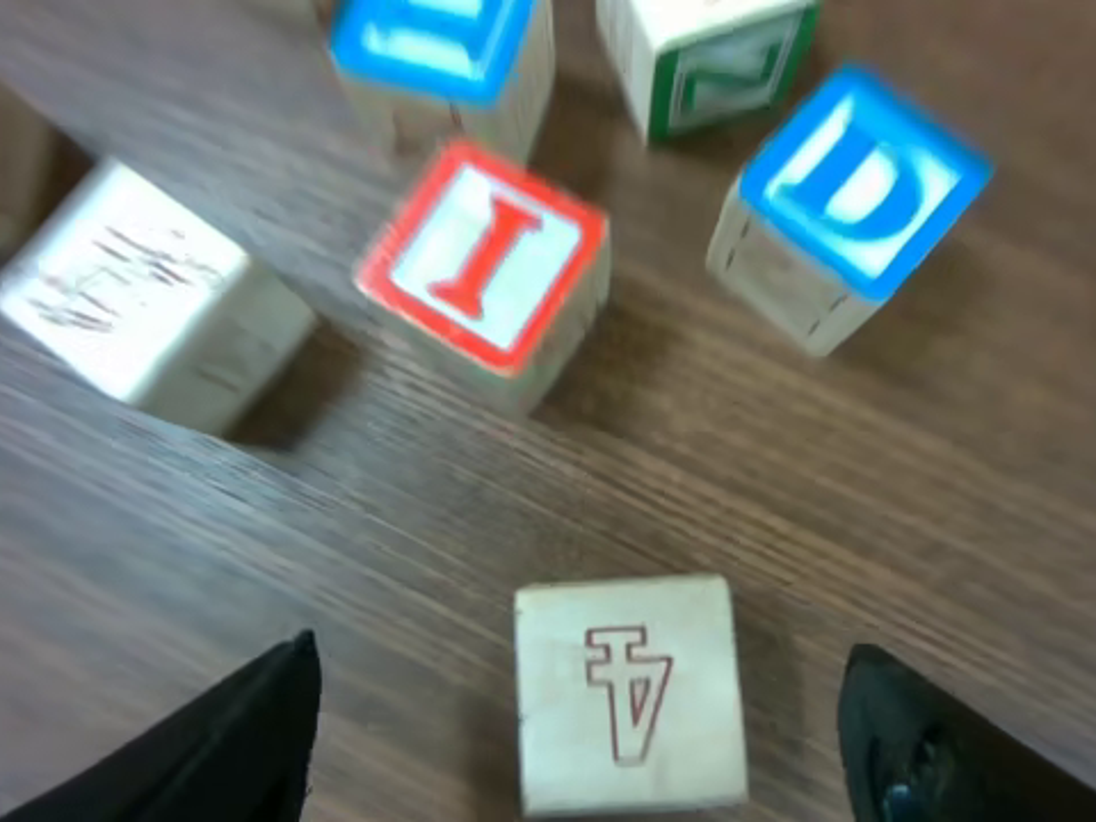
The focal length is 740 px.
Does the blue-printed cube at (852, 192) stretch wider than 2.9 cm? Answer yes or no. Yes
